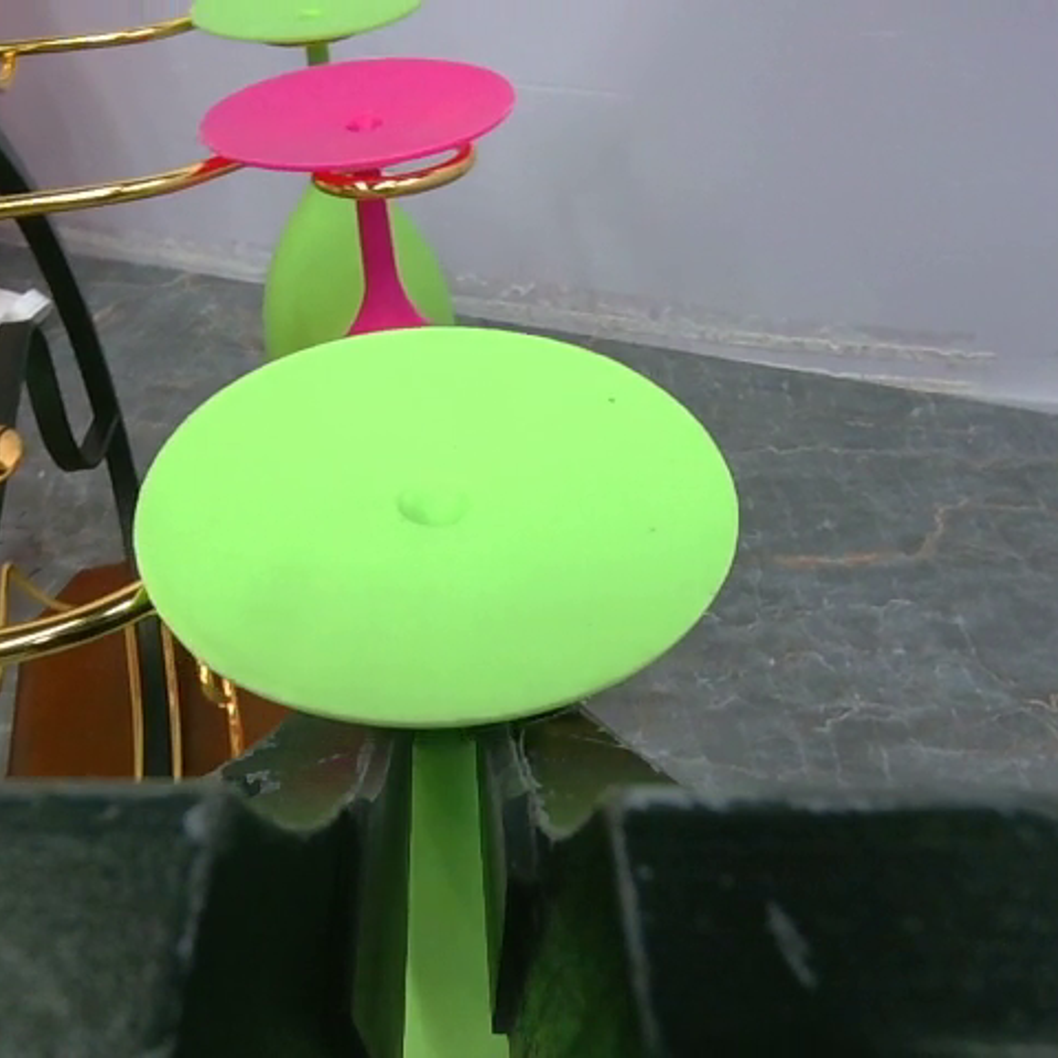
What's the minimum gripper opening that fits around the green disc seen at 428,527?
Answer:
7.2 cm.
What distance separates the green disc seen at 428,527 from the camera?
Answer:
10.4 cm.
